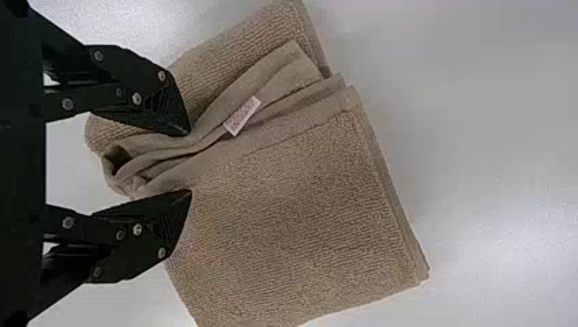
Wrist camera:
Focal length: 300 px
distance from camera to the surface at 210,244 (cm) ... 22
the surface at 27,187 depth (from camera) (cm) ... 10
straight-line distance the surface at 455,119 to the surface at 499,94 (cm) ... 4
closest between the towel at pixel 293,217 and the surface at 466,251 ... towel at pixel 293,217
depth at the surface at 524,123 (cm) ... 23
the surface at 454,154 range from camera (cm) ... 24
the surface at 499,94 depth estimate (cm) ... 22
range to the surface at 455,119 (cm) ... 23
